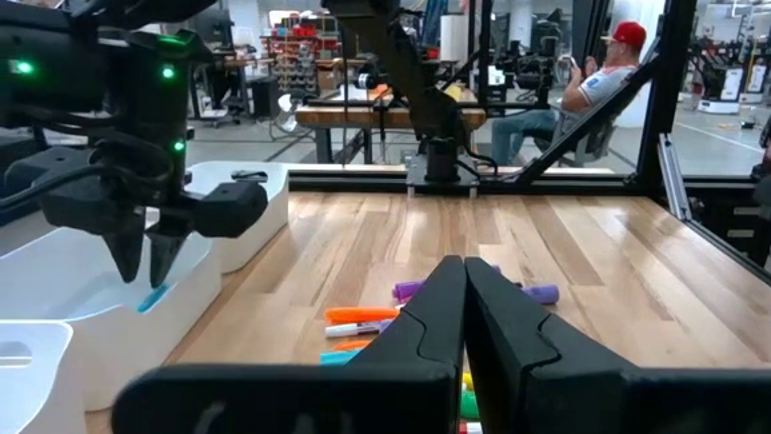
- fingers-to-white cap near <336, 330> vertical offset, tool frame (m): down by 0.184
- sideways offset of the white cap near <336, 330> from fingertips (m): left by 0.095
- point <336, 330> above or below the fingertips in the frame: below
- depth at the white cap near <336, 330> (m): 0.392
